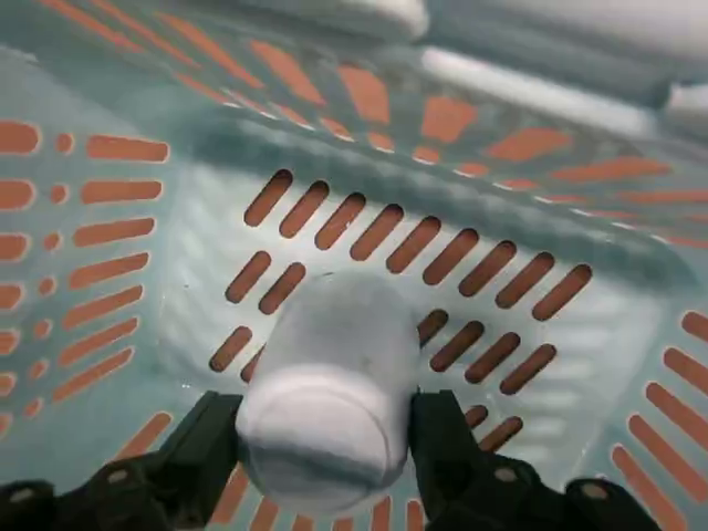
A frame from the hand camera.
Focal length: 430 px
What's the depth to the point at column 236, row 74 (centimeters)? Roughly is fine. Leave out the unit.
11
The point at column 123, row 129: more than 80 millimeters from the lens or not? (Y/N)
Y.
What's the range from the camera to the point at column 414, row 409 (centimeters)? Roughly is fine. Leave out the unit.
13
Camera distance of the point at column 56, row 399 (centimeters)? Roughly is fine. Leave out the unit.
17
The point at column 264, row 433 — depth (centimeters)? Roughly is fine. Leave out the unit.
12
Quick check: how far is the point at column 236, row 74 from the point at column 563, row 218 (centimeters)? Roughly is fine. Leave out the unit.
15
